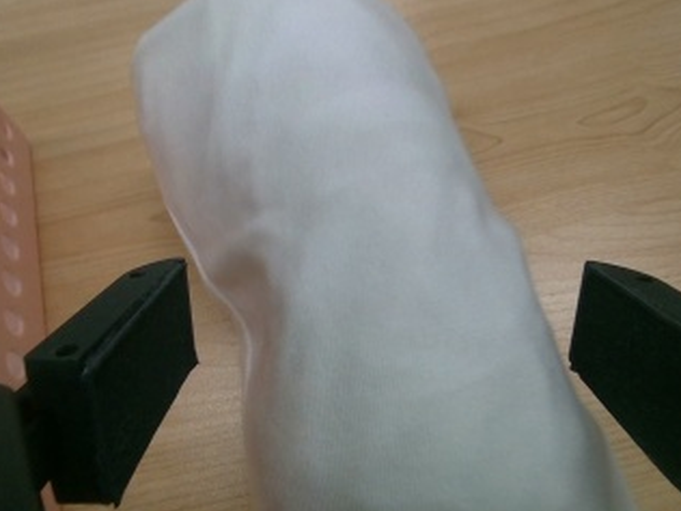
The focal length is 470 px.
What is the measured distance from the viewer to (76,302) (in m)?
0.182

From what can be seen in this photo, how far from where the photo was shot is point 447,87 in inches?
8.88

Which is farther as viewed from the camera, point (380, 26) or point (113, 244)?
point (113, 244)

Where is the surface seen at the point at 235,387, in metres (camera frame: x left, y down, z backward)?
(0.037, 0.047, -0.166)

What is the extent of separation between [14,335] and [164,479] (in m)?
0.068

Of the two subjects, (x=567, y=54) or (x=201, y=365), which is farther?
(x=567, y=54)

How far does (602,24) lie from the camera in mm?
240

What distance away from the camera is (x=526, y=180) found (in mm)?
201

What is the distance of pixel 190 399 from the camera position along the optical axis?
165mm

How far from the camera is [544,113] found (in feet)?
0.709

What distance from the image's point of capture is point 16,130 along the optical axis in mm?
201

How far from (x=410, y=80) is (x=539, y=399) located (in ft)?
0.279

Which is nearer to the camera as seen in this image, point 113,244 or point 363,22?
point 363,22

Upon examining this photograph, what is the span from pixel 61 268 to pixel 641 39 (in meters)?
0.293

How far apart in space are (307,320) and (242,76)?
0.074 meters

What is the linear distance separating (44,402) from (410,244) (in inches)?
2.53

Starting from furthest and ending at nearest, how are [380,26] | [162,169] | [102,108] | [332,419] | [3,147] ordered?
[102,108]
[3,147]
[162,169]
[380,26]
[332,419]

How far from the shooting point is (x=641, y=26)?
239 mm

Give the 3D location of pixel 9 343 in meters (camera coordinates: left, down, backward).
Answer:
(0.106, 0.028, -0.149)

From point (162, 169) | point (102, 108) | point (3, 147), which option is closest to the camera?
point (162, 169)

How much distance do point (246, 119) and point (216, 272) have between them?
1.86 inches

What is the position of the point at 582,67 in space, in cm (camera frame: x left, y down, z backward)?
(-11.9, -9.2, -22.7)

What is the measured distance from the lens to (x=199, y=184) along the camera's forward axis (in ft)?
0.451
